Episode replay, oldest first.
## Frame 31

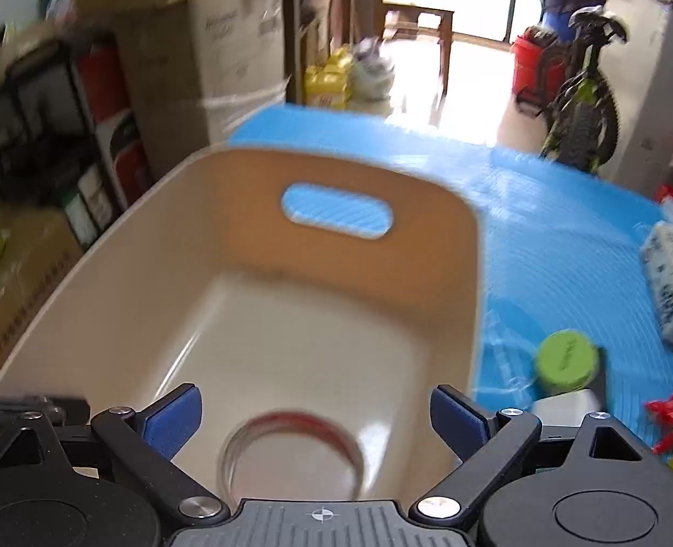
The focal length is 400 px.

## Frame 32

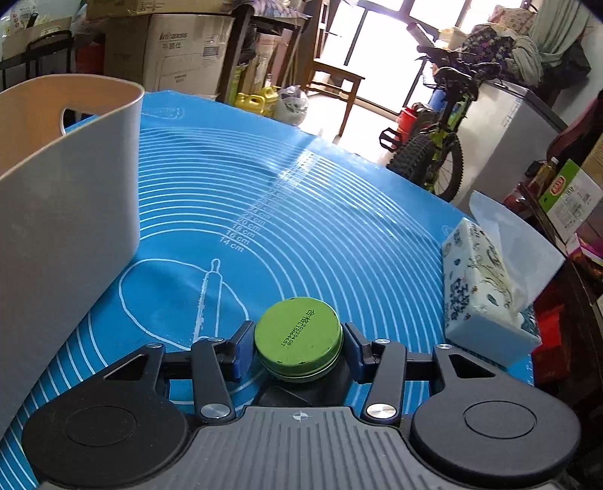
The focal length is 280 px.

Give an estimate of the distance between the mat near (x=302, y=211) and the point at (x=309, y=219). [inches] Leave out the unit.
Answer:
0.5
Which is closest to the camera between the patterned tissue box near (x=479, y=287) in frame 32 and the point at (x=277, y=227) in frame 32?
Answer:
patterned tissue box near (x=479, y=287) in frame 32
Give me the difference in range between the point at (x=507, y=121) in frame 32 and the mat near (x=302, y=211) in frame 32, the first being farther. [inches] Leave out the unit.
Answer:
22.9
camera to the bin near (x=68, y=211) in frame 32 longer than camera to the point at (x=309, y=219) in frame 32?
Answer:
no
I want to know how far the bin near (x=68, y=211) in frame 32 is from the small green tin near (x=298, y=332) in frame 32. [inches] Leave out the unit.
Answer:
4.7
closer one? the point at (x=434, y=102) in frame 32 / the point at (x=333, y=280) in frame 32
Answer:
point at (x=333, y=280) in frame 32
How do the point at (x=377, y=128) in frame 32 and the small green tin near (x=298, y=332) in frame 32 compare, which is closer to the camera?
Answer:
small green tin near (x=298, y=332) in frame 32
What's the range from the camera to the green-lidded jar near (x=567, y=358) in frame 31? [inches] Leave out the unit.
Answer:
10.3
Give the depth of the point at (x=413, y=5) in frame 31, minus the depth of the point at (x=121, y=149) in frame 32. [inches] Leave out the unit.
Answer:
54.3
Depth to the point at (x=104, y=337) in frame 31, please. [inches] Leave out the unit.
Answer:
8.5
